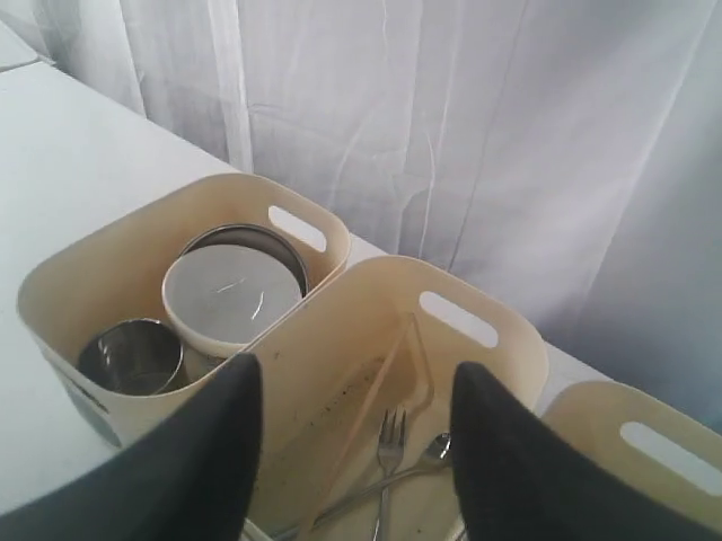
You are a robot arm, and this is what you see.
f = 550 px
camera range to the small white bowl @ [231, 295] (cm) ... 47.8
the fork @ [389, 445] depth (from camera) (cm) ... 48.7
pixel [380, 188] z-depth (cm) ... 74.6
